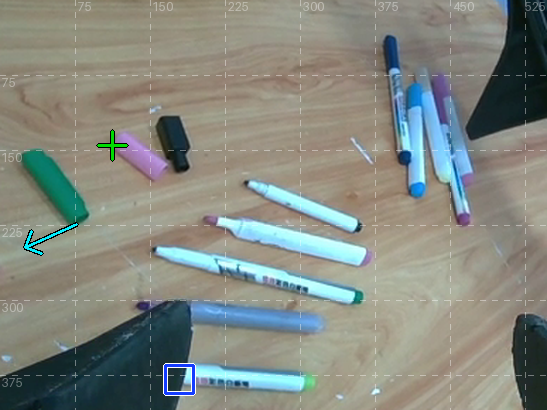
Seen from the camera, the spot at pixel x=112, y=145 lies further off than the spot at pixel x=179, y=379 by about 18.6 cm.
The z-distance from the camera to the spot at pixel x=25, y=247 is 27.9 cm.
